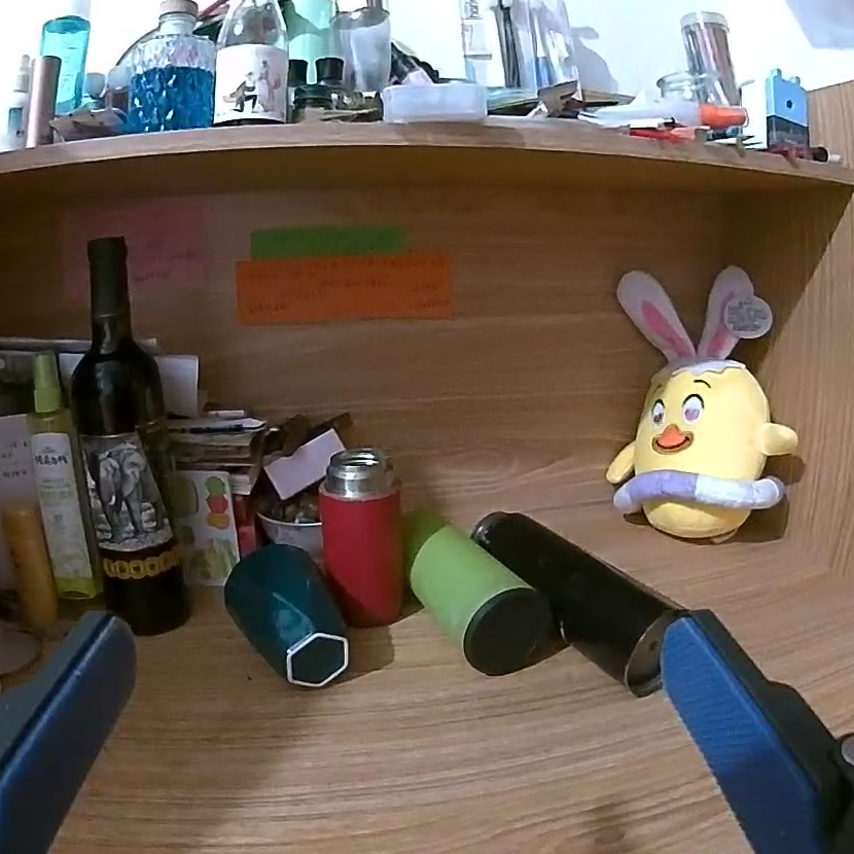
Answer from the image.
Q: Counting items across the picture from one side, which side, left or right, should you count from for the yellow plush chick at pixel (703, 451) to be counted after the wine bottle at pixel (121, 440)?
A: left
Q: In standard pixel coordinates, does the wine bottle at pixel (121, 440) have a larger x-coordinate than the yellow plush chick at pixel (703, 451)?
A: no
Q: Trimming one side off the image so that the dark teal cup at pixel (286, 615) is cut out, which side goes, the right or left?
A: left
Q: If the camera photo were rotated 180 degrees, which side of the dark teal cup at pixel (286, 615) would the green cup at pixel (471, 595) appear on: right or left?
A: left
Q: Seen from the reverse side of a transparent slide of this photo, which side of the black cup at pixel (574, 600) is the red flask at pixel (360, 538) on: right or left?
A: right
